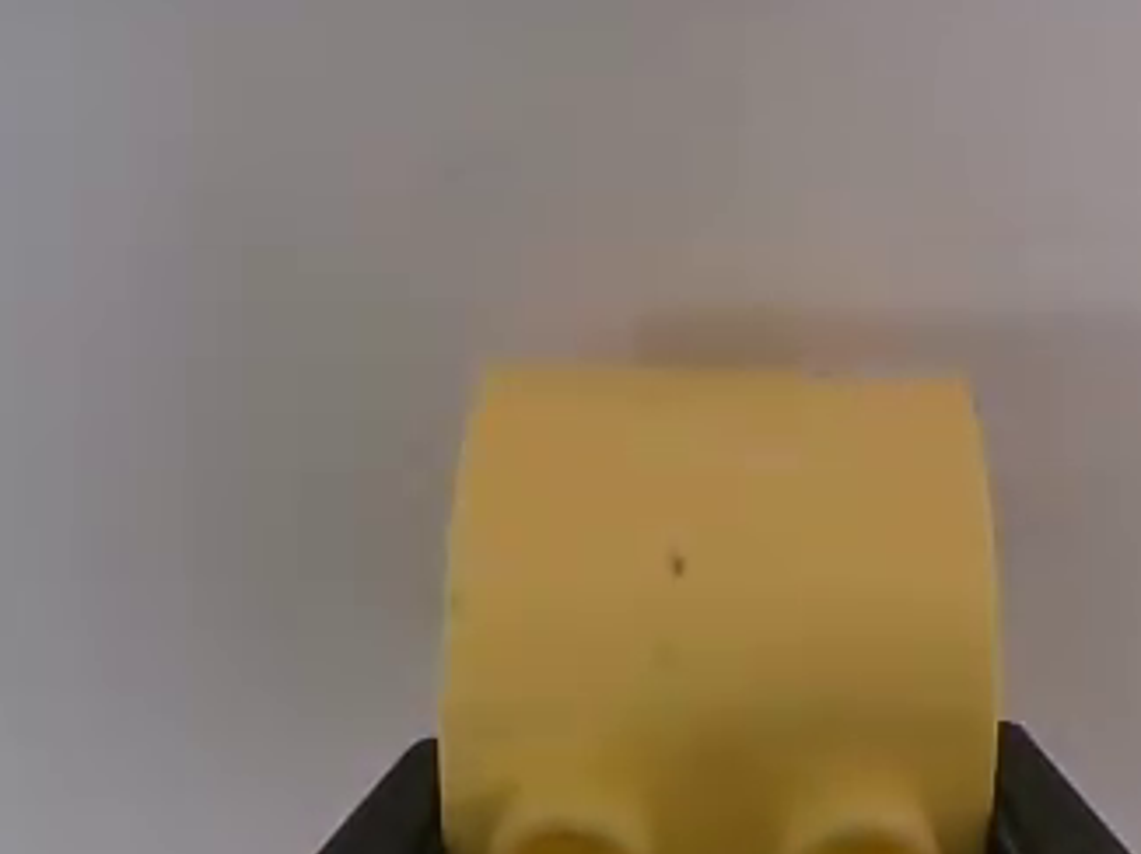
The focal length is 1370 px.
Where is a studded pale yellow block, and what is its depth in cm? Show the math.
Pixel: (726, 687)
Opposite edges: (442, 756), (992, 756)
Size in the image = 992 - 442 = 550 px
Physical size ≈ 3.2 cm
Depth = focal length * physical size / size in the image = 1370 * 3.2 / 550 = 8.0 cm
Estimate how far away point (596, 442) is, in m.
0.087
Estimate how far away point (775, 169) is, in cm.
10.0
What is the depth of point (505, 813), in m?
0.076
